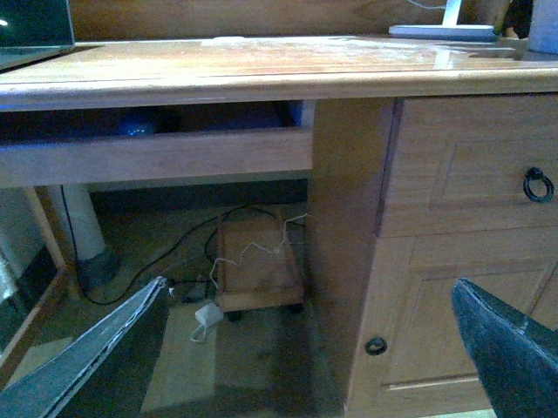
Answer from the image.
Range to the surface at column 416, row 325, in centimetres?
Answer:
61.0 cm
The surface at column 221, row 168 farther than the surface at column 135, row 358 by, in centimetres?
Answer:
30.4 cm
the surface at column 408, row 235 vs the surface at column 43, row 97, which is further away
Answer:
The surface at column 408, row 235
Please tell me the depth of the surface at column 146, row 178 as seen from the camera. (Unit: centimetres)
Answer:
38.1 cm
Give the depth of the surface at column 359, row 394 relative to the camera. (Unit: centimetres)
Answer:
70.1 cm
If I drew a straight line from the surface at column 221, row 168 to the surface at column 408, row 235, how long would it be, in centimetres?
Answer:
28.8 cm
